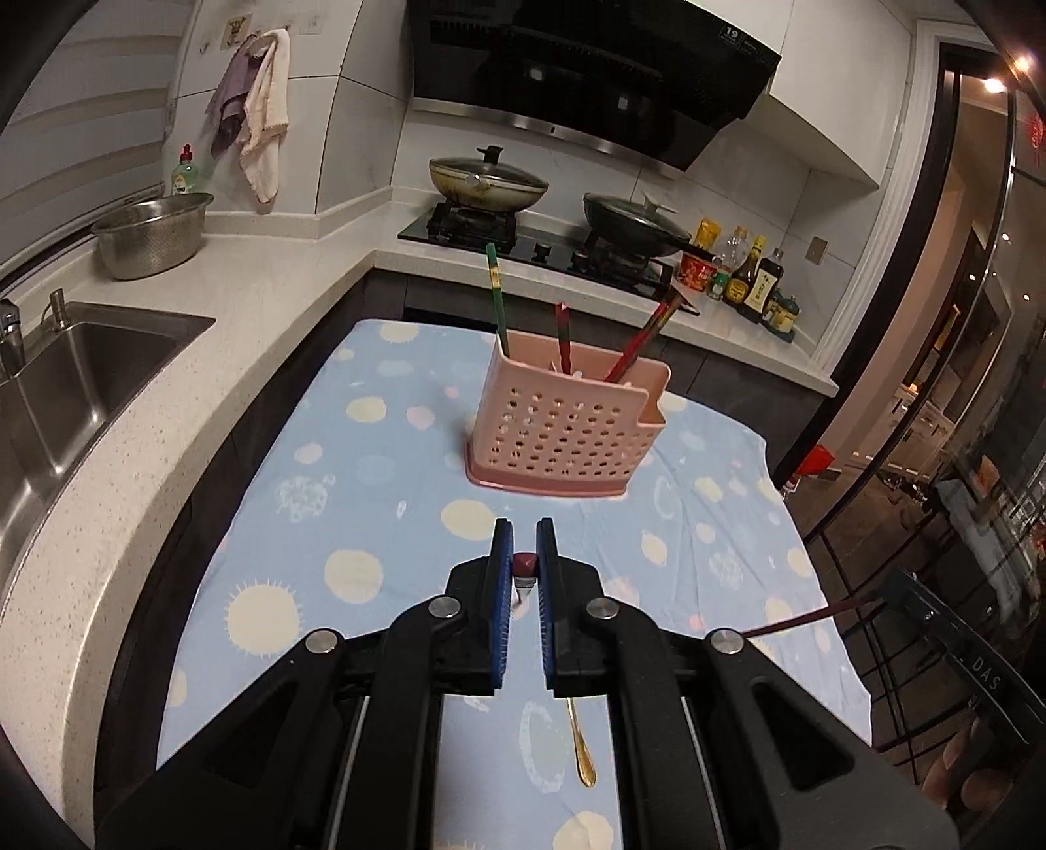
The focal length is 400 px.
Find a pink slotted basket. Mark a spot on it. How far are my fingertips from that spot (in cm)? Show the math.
Where the fingertips would meet: pixel (523, 528), depth ~ 13.1 cm
Pink slotted basket: pixel (550, 432), depth ~ 36.6 cm
Ahead = object depth - fingertip depth = 36.6 - 13.1 = 23.5 cm
Right of the fingertips ~ 2.4 cm
Down from the fingertips ~ -2.7 cm
Straight-line distance = sqrt(ahead**2 + right**2 + down**2) = sqrt(23.5**2 + 2.4**2 + (-2.7)**2) = 23.8 cm
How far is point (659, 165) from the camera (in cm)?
104.4
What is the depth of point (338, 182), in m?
0.711
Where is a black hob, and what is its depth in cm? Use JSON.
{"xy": [452, 225], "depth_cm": 91.7}
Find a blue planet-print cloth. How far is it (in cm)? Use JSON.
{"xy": [361, 509], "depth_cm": 33.6}
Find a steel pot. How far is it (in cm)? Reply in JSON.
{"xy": [481, 184], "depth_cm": 80.7}
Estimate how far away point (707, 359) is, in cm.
91.1
